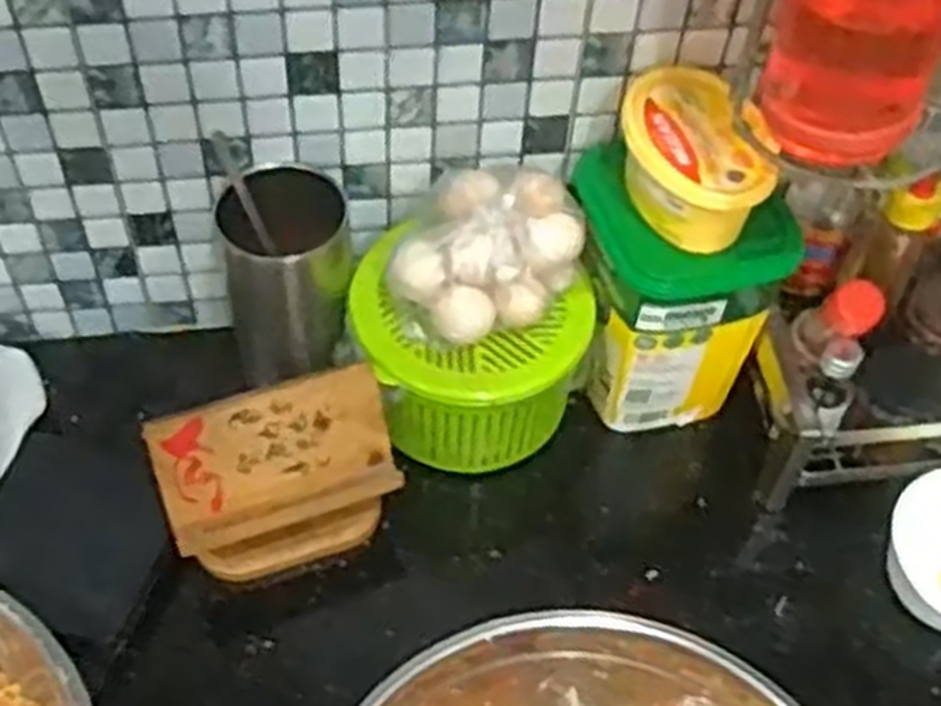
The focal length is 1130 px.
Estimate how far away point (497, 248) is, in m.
0.667
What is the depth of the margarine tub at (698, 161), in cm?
67.8
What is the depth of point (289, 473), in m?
0.682
